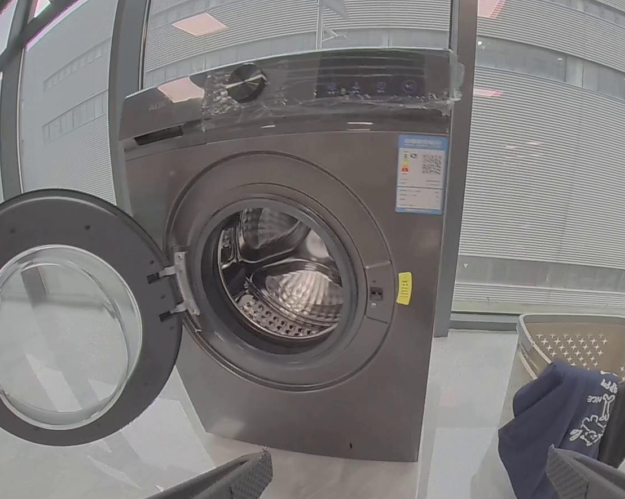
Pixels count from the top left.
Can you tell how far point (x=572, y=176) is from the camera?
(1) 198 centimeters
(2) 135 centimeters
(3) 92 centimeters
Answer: (3)
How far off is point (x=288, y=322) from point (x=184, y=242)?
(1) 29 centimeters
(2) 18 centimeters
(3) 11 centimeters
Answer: (1)
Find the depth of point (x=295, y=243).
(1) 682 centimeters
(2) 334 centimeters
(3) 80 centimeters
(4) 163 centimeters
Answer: (3)
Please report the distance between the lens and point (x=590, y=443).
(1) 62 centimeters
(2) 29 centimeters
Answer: (2)
